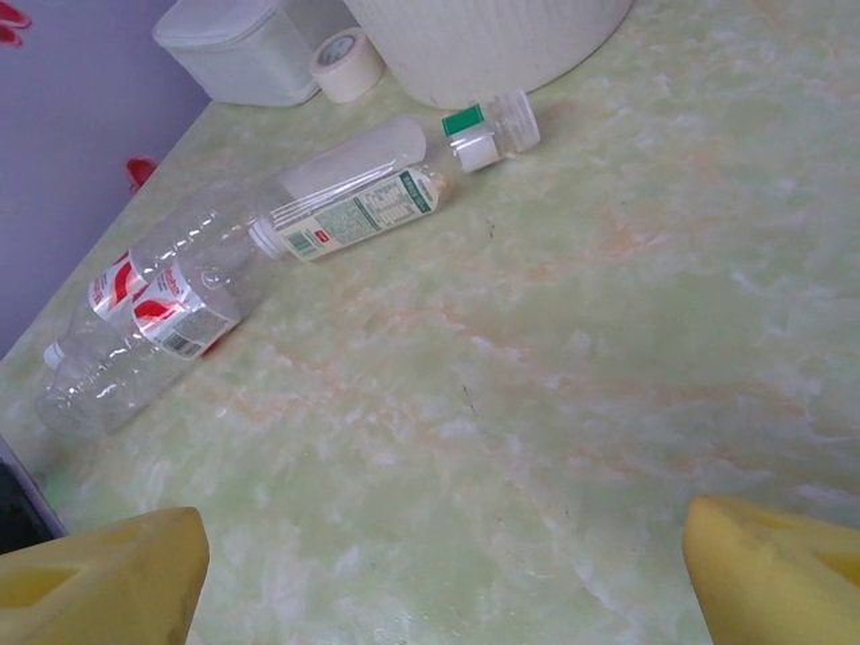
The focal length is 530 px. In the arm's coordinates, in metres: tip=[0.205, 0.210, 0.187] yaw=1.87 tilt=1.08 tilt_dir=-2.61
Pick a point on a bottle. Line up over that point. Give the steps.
Bottle: pixel (207, 289)
Spot straight below the gripper: (612, 612)
Gap right in the picture ~ -0.238 m
Gap up in the picture ~ 0.219 m
Picture right, in the arm's axes = (cos(yaw), sin(yaw)) = (cos(1.87), sin(1.87)) = (-0.295, 0.956)
Picture up, in the arm's axes = (-sin(yaw), cos(yaw)) = (-0.956, -0.295)
Move = gap right * picture right + gap up * picture up = -0.238 * (-0.295, 0.956) + 0.219 * (-0.956, -0.295) = (-0.139, -0.292) m
Target = tip + move = (0.205, 0.210) + (-0.139, -0.292) = (0.066, -0.082) m
Distance to move = sqrt((-0.139)**2 + (-0.292)**2) = 0.323 m
Lined up before the move (within 0.02 m)? 0.323 >= 0.02, so no
